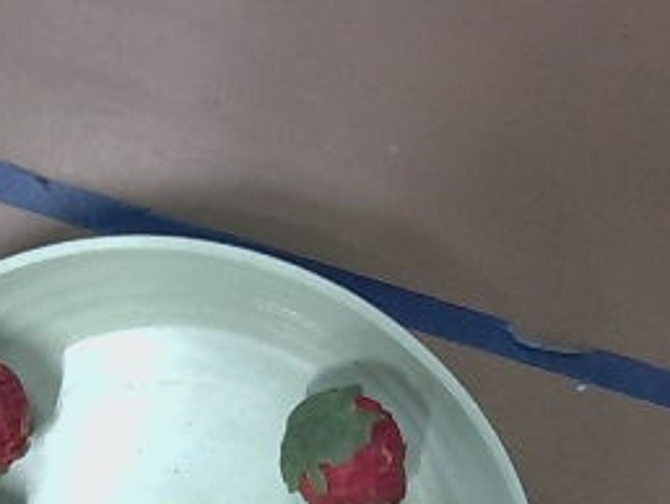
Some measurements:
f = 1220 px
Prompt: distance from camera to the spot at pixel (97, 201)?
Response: About 30.4 centimeters from the camera.

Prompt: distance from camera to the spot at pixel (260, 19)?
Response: About 29.0 centimeters from the camera.

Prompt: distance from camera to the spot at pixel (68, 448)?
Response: About 31.5 centimeters from the camera.

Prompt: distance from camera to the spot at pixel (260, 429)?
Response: About 31.0 centimeters from the camera.

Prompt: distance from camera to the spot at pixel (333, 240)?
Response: About 30.2 centimeters from the camera.

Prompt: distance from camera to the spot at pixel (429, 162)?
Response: About 29.5 centimeters from the camera.

